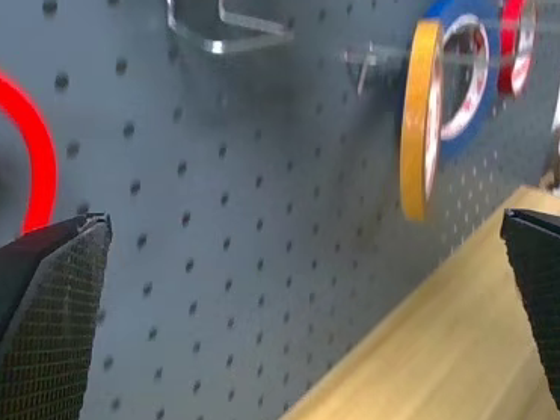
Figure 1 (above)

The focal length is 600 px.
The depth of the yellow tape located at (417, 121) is 29.0 centimetres.
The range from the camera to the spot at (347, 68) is 31.3 centimetres.
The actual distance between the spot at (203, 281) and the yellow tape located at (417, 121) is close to 12.8 centimetres.
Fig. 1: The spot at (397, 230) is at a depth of 42.4 centimetres.
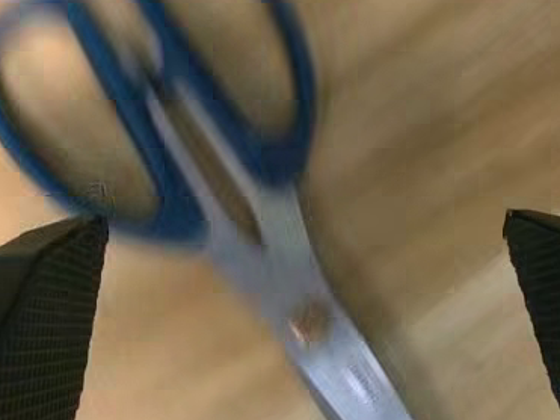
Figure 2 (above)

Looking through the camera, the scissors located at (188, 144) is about 15.4 centimetres away.
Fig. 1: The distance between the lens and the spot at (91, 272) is 9.5 centimetres.
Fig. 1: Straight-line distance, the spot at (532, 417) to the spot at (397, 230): 14.3 centimetres.
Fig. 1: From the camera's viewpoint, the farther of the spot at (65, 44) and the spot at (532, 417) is the spot at (532, 417).
